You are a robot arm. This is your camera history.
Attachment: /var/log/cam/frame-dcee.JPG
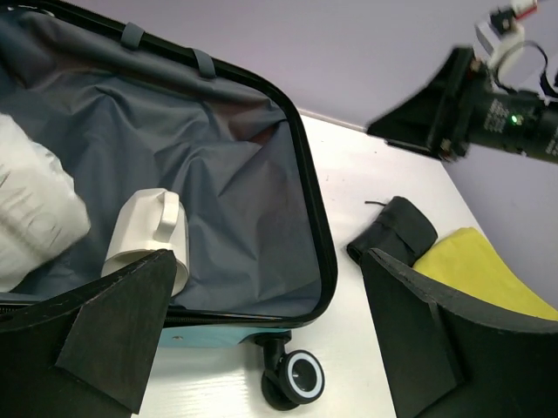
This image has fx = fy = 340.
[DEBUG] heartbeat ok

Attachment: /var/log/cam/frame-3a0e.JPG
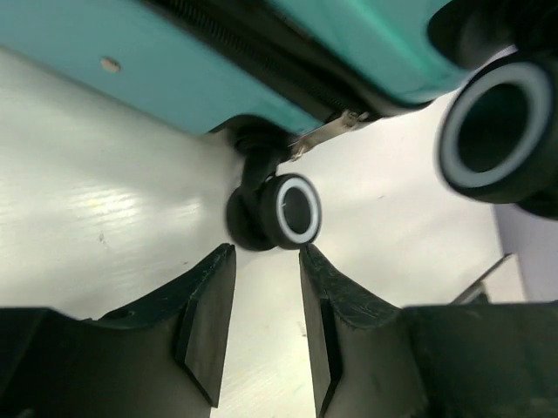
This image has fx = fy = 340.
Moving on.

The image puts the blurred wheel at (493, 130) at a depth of 13 cm.
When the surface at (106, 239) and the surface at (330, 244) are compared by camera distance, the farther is the surface at (330, 244).
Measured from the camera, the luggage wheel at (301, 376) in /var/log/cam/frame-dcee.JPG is 37 cm away.
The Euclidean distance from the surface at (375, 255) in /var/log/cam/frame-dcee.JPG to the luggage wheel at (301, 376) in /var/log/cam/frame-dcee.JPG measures 28 cm.
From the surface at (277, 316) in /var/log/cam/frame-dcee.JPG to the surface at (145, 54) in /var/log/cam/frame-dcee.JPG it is 42 cm.
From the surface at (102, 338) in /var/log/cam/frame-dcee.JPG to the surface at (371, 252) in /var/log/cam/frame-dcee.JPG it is 10 cm.
